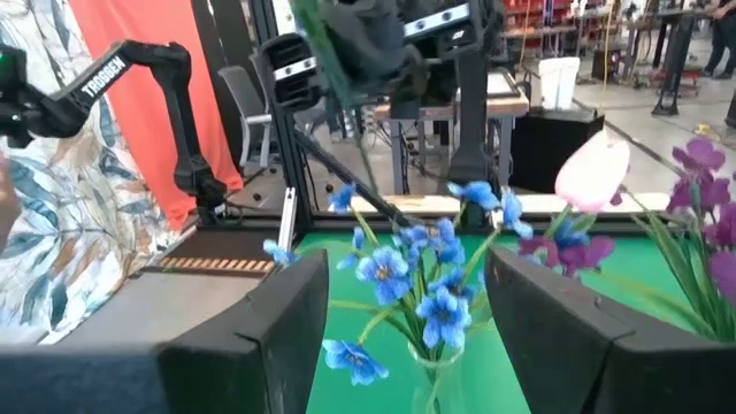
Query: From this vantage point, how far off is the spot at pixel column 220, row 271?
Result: 8 feet
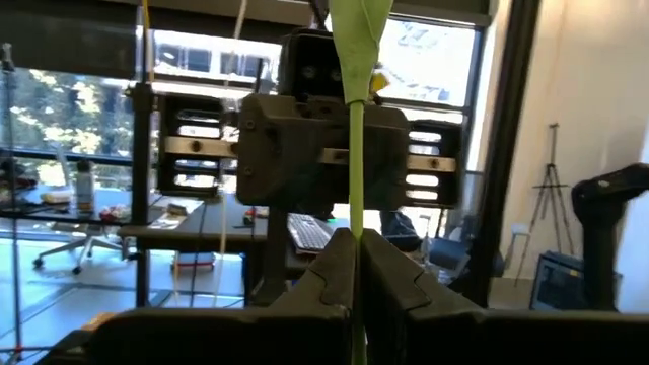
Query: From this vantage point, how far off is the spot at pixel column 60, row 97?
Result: 10 feet
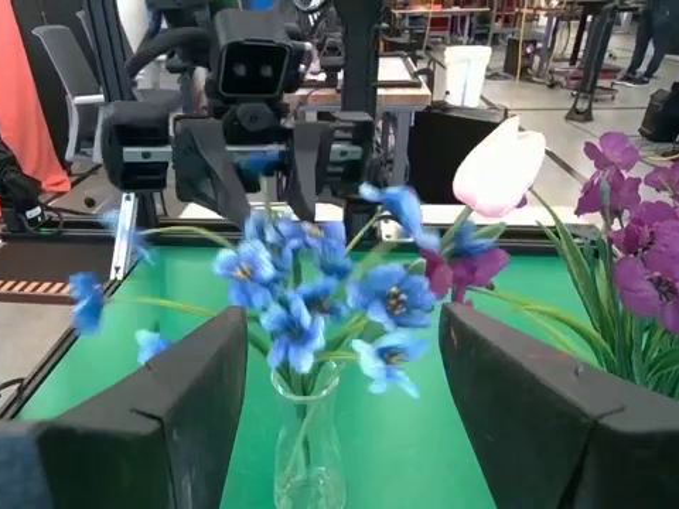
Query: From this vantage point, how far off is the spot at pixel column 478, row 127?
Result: 8 feet
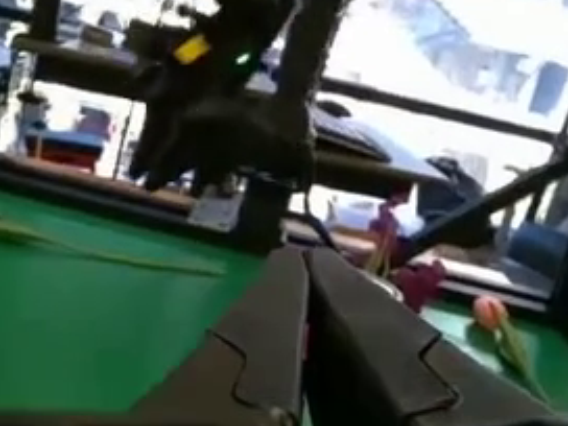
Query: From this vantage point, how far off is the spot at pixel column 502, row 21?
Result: 11 feet
